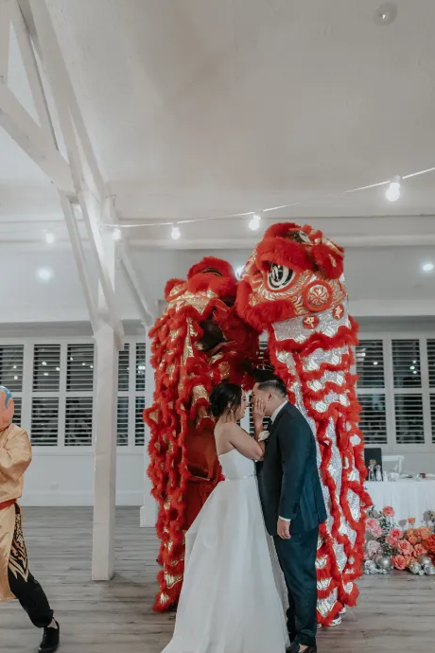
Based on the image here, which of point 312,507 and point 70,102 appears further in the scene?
point 70,102

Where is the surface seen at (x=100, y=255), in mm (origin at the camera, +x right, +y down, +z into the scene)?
(-857, -518, 4264)

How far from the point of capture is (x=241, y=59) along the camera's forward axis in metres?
3.81

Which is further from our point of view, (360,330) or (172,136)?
(360,330)

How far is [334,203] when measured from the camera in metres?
4.73

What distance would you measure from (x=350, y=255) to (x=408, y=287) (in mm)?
1029

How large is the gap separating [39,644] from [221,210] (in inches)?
131

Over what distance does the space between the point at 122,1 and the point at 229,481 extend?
2802 mm

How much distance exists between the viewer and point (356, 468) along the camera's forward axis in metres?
3.26

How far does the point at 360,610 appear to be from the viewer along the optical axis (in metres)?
3.47

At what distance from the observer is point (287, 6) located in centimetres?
347

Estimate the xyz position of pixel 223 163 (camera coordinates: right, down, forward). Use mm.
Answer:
(51, -1320, 4656)

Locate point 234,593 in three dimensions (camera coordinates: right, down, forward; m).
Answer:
(0.08, 1.23, 2.63)

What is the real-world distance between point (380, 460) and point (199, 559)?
2917mm

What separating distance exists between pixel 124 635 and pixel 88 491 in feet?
17.5

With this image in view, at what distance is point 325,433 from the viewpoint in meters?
3.20

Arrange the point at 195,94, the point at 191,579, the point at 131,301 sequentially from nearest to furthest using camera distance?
the point at 191,579, the point at 195,94, the point at 131,301

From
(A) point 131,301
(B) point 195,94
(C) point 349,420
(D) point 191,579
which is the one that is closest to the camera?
(D) point 191,579

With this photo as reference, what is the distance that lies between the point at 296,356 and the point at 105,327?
171cm

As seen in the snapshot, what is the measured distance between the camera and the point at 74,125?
397 centimetres

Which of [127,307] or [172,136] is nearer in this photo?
[172,136]

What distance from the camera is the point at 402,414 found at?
812cm

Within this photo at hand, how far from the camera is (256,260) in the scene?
10.9 feet
